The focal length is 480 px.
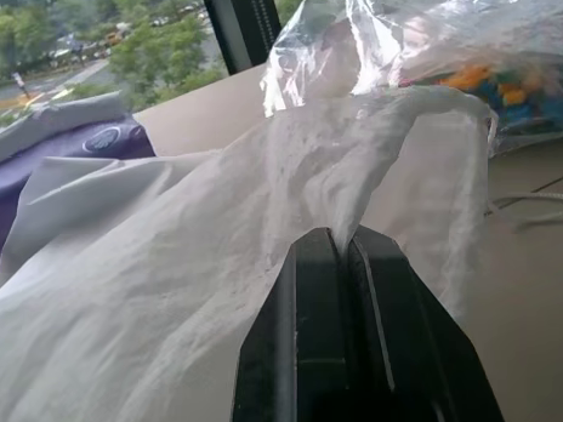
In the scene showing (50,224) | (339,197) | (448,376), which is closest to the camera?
(448,376)

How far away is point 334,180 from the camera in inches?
4.33

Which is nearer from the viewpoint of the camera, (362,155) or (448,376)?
(448,376)

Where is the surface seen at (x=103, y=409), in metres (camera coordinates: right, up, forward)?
(-0.040, -0.045, 0.107)

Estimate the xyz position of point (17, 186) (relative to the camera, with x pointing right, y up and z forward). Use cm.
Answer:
(-15.0, 1.4, 27.5)

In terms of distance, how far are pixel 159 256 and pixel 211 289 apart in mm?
24

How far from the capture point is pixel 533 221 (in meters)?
0.22

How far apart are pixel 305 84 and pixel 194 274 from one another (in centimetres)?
22.3

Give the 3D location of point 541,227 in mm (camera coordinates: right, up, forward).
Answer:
(119, -7, 216)

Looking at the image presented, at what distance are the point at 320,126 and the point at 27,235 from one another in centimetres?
19.1

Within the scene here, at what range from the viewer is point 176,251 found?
0.14m

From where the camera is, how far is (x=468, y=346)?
6.4cm

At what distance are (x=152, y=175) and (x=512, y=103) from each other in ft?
0.64

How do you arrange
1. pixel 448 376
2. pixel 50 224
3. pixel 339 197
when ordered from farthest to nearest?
pixel 50 224 → pixel 339 197 → pixel 448 376

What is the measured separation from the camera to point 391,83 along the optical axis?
0.29m

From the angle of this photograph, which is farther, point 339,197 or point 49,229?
point 49,229

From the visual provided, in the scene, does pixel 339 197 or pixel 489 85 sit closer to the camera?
pixel 339 197

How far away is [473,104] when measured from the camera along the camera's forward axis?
137 mm

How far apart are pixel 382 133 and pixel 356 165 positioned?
1.2 centimetres

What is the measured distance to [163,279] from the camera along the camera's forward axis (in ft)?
0.43

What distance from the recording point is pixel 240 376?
0.06 m

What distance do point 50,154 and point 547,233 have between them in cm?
27.6

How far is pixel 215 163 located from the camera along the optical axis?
15.8 cm
